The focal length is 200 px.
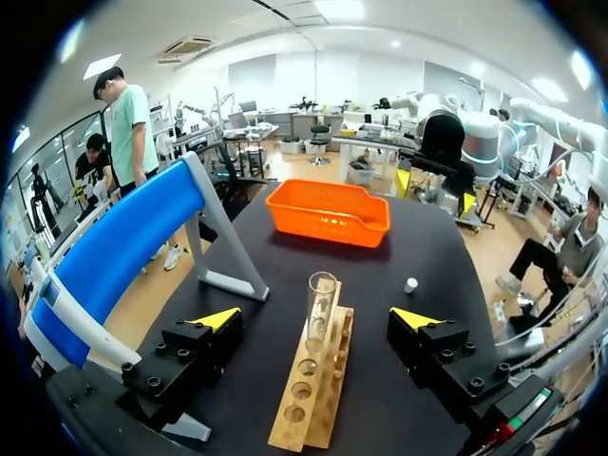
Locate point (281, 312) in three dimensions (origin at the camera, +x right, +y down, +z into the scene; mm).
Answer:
(-57, 133, 343)

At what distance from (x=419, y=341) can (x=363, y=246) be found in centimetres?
41.8

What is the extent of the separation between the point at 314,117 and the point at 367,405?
4.089 meters

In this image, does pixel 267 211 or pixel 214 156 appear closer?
pixel 267 211

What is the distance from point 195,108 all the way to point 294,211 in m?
2.540

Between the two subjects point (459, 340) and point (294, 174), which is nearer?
point (459, 340)

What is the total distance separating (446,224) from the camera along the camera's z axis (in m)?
0.559

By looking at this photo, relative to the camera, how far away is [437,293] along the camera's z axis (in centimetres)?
36.3

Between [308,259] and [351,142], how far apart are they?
1379 mm

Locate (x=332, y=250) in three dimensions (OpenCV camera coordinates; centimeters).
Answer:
(4.3, 2.9, 46.7)

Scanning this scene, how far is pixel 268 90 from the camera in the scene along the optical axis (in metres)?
4.255

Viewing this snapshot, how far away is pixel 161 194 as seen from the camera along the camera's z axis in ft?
0.565

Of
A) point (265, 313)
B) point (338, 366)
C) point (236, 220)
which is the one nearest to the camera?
point (338, 366)

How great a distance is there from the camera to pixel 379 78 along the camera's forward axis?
344.1 centimetres

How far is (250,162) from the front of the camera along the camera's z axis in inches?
97.80

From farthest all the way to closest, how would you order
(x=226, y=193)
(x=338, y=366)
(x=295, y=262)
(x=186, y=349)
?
(x=226, y=193) → (x=295, y=262) → (x=338, y=366) → (x=186, y=349)

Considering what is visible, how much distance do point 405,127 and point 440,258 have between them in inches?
173.70

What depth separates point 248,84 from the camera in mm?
4196

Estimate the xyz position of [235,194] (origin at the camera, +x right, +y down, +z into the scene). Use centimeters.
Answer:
(-57.1, -31.7, 136.9)

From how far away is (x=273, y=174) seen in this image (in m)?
2.798

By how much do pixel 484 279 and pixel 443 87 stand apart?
15.489ft

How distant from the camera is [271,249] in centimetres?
46.9

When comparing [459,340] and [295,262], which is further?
[295,262]
